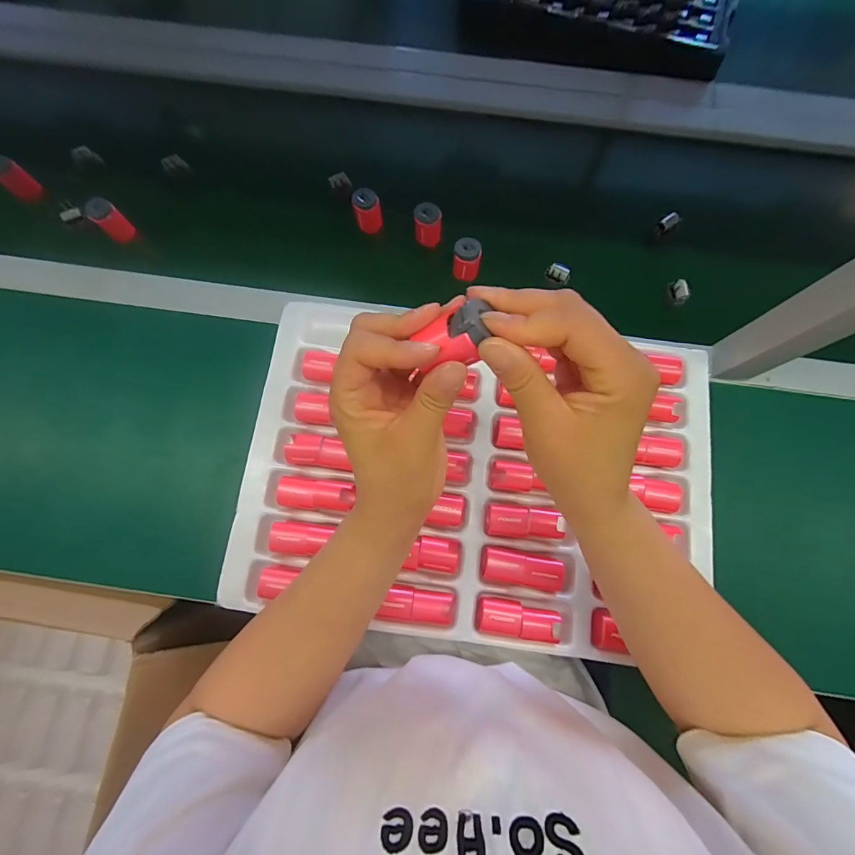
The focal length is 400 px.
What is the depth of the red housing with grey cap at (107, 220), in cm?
46.8
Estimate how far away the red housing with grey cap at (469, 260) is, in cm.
45.6
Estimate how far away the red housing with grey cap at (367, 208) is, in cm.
47.8
